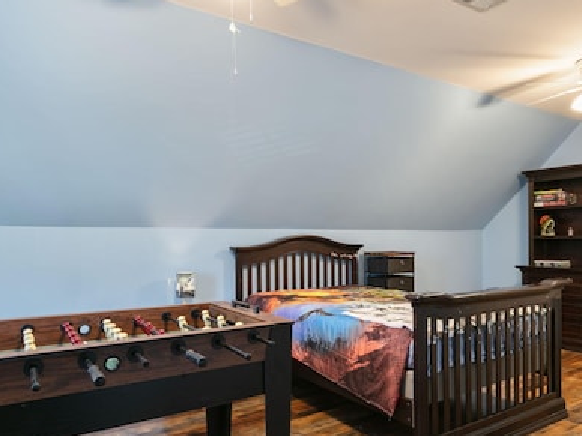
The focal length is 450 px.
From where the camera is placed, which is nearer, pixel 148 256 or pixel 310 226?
pixel 148 256

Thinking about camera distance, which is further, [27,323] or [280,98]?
[280,98]

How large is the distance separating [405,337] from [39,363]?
1722 mm

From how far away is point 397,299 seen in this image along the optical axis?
3537 mm

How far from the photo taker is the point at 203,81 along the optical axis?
295 centimetres

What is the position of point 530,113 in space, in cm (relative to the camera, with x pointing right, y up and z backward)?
(237, 103, -461)

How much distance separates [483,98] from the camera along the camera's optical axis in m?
4.15

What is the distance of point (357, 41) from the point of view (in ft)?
9.83

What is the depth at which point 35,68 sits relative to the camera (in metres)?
2.48

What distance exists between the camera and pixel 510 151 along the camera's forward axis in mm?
4989

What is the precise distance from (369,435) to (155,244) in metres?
2.20

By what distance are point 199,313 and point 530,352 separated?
2.14 meters

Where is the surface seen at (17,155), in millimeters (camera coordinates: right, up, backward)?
(-1743, 394, -2808)

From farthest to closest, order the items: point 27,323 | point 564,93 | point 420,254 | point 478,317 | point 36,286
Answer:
point 420,254 > point 564,93 > point 36,286 > point 478,317 > point 27,323

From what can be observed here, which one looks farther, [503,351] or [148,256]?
[148,256]

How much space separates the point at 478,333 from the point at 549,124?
3.30 metres

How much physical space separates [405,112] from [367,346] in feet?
7.03

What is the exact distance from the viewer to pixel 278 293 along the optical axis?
3.80 meters

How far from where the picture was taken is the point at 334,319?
9.47 ft

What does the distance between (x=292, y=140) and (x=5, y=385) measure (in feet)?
8.92

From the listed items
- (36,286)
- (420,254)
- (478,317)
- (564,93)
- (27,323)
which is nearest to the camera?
(27,323)

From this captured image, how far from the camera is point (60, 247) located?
3.35m

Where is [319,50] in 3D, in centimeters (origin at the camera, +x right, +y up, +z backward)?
(19, 112, -308)
